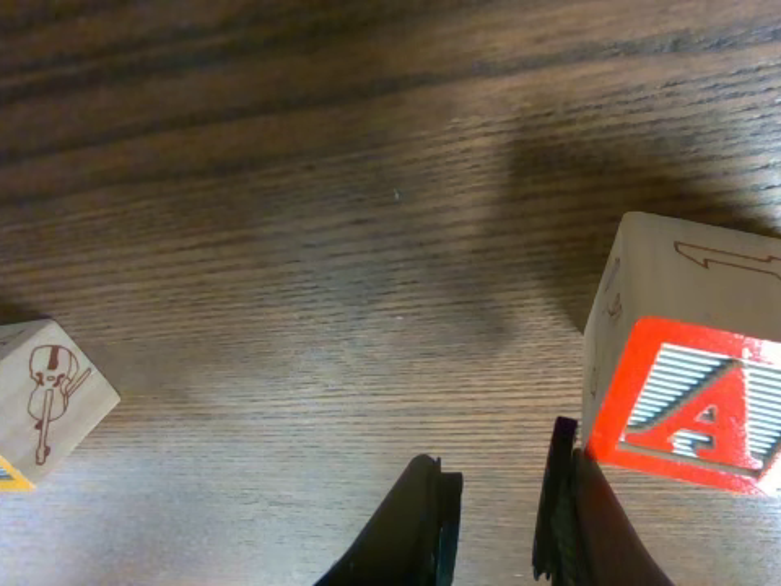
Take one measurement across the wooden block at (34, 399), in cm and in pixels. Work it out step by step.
Actual span ≈ 4.1 cm
Opposite edges: (34, 323), (34, 484)
Span in pixels = 484 − 323 = 161 px
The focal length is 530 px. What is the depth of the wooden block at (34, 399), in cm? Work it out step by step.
Distance from the camera = focal length × actual span ÷ span in pixels = 530 × 4.1 ÷ 161 = 13.5 cm
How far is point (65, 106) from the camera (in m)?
0.101
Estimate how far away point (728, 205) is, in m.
0.089
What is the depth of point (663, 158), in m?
0.087
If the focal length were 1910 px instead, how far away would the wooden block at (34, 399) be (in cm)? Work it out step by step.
Distance from the camera = focal length × actual span ÷ span in pixels = 1910 × 4.1 ÷ 161 = 48.6 cm
